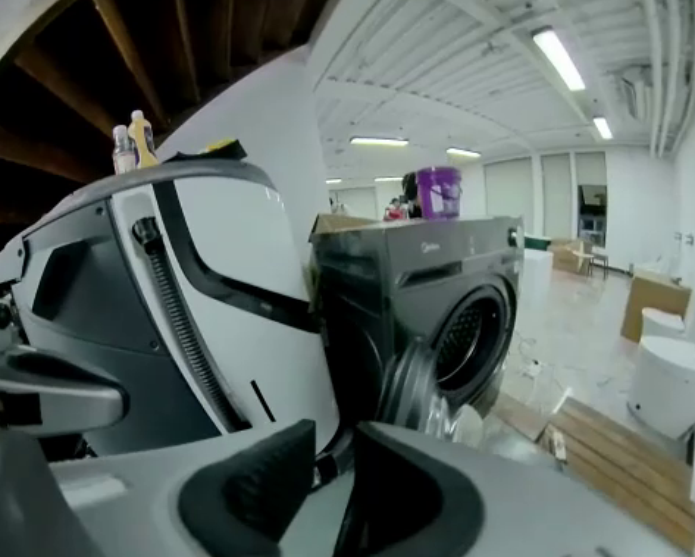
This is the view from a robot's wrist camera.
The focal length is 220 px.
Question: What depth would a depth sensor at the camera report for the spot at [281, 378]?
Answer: 47.0 cm

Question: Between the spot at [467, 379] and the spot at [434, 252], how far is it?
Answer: 51.6 cm

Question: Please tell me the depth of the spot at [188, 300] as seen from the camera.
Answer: 34.6 cm

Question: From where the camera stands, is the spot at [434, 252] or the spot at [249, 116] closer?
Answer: The spot at [434, 252]

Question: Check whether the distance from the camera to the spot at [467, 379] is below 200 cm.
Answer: Yes

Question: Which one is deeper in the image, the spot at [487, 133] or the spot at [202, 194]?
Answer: The spot at [487, 133]

